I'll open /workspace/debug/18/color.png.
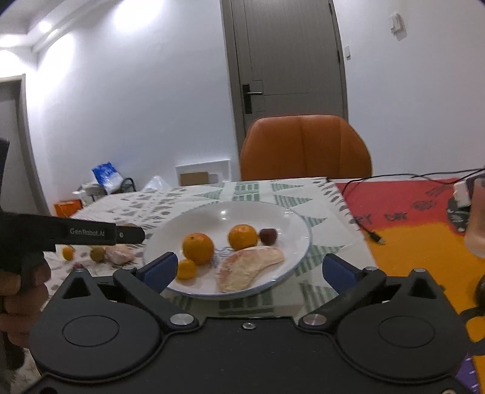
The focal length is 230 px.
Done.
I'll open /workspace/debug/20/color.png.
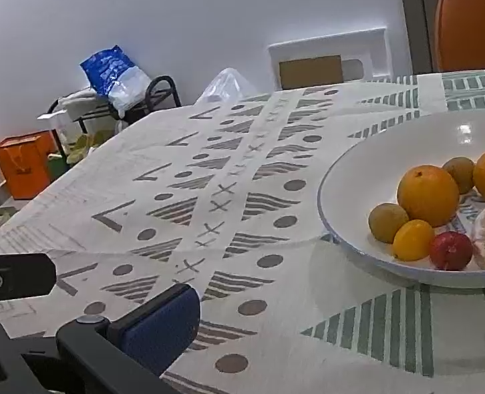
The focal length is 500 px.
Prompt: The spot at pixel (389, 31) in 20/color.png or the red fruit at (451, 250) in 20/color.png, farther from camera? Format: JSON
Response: {"result": "spot at pixel (389, 31) in 20/color.png"}

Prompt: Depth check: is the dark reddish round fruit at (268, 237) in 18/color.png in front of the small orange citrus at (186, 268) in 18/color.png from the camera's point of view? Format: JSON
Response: {"result": false}

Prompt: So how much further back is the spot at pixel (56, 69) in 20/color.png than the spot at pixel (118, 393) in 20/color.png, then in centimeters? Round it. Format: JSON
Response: {"result_cm": 226}

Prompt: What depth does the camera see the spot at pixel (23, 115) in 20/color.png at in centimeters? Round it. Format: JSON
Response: {"result_cm": 257}

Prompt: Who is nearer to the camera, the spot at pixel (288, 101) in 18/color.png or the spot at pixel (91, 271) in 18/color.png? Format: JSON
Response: {"result": "spot at pixel (91, 271) in 18/color.png"}

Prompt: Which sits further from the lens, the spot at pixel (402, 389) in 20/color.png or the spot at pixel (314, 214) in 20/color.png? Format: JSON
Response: {"result": "spot at pixel (314, 214) in 20/color.png"}

